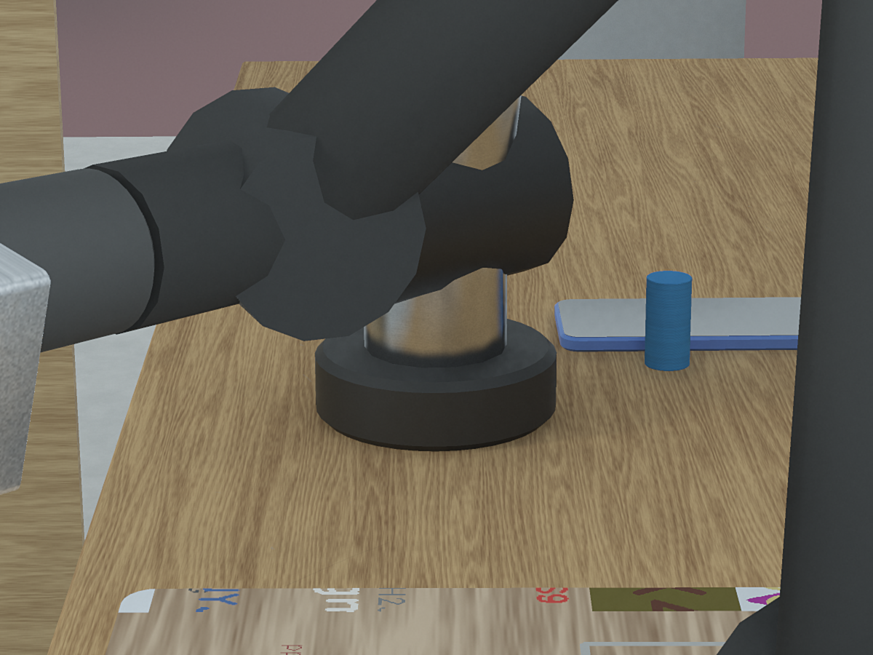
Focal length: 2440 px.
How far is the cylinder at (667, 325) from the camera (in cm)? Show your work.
True size ≈ 5.2 cm
Edge pixels: (667, 370), (669, 271)
Size in pixels = sqrt((669 - 667)^2 + (370 - 271)^2) = 99 px
Depth = focal length * true size / size in pixels = 2440 * 5.2 / 99 = 128.2 cm
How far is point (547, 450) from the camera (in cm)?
116.8
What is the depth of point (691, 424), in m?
1.201
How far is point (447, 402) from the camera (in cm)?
115.6
